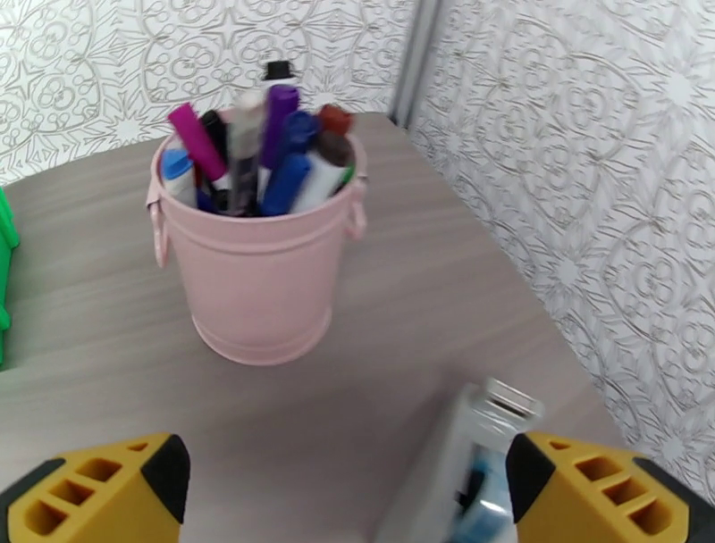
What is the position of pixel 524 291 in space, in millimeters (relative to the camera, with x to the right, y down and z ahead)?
(139, 13, 287)

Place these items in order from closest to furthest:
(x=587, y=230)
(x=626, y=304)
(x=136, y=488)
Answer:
(x=136, y=488), (x=626, y=304), (x=587, y=230)

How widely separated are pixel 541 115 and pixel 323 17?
26.3 centimetres

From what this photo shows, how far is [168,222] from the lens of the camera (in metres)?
0.14

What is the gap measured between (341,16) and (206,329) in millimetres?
376

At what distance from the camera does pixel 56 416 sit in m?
0.16

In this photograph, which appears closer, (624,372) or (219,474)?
(219,474)

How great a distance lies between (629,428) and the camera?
253 mm

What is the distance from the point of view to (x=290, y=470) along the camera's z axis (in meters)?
0.18

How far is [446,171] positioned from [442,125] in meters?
0.06

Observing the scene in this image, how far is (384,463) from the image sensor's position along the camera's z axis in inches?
7.34

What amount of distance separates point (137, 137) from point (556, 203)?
0.46 metres

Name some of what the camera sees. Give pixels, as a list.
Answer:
- small clear box [474,447]

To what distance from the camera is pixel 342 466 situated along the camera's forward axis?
182mm

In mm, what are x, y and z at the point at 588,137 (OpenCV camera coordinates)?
(203, -121, 261)

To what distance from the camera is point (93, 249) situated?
24.2cm

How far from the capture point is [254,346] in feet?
0.66

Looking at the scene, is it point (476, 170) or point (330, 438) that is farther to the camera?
point (476, 170)
